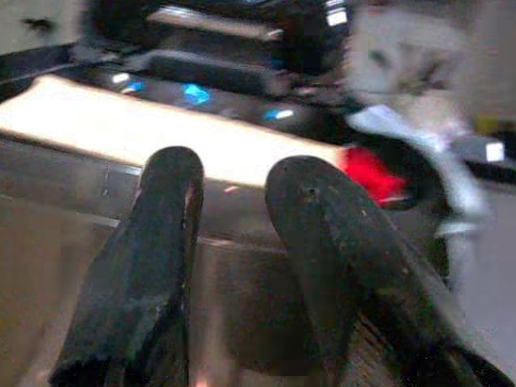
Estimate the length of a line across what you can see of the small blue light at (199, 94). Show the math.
Physical span ≈ 4.7 cm
Endpoints: (184, 94), (209, 94)
Span in the image = 209 - 184 = 25 px
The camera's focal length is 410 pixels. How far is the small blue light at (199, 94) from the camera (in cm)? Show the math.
Depth = focal length · physical span / span in the image = 410 · 4.7 / 25 = 77.1 cm
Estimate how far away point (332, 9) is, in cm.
71.6
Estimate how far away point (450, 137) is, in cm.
111.6
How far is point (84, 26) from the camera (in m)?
0.77
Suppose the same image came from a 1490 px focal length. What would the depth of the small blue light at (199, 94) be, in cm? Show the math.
Depth = focal length · physical span / span in the image = 1490 · 4.7 / 25 = 280.1 cm
